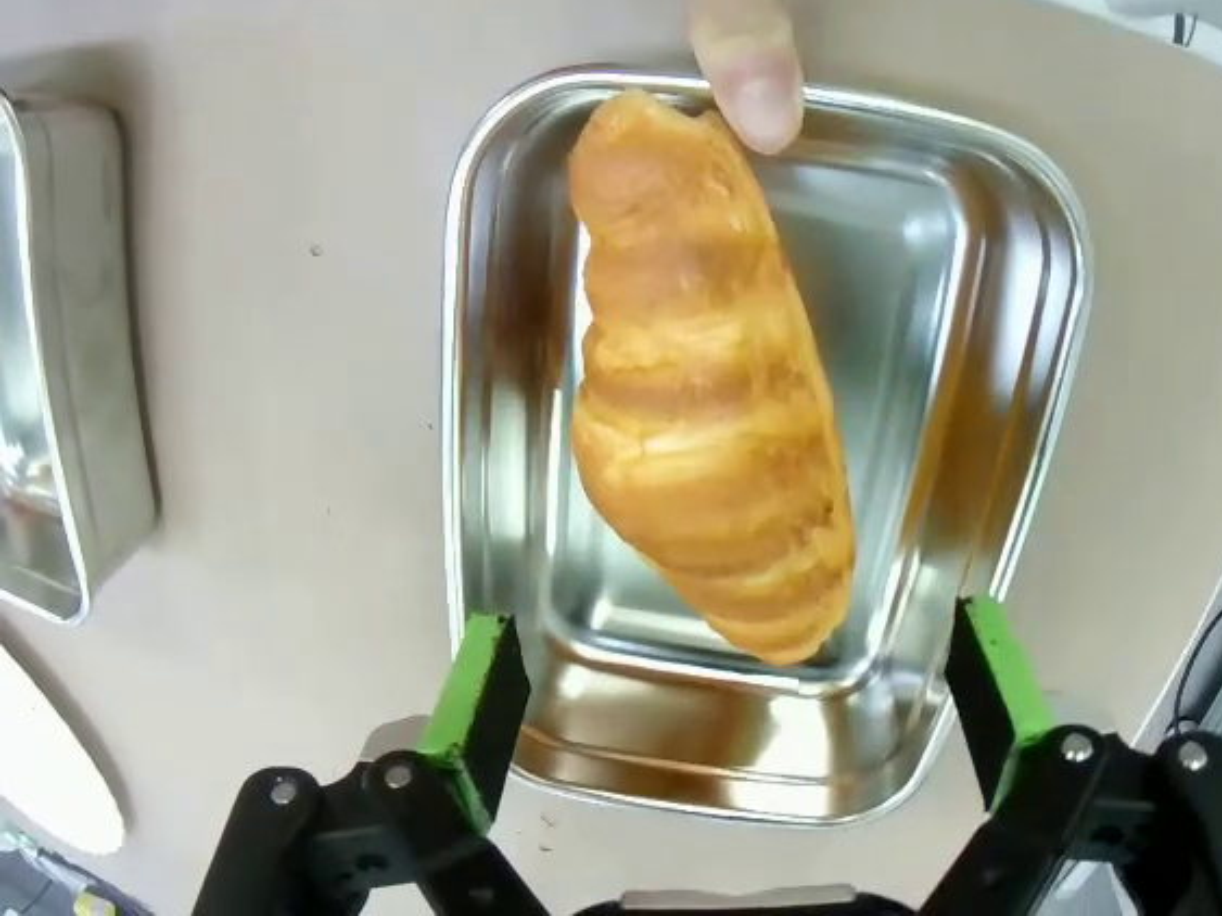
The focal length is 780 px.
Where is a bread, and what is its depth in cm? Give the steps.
Location: (706, 437)
Opposite edges: (578, 405), (816, 354)
Size in the image = sqrt((816 - 578)^2 + (405 - 354)^2) = 243 px
Real size ≈ 4.6 cm
Depth = focal length * real size / size in the image = 780 * 4.6 / 243 = 14.8 cm
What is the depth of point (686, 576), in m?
0.162
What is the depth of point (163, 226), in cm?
20.5
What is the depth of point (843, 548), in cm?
16.6
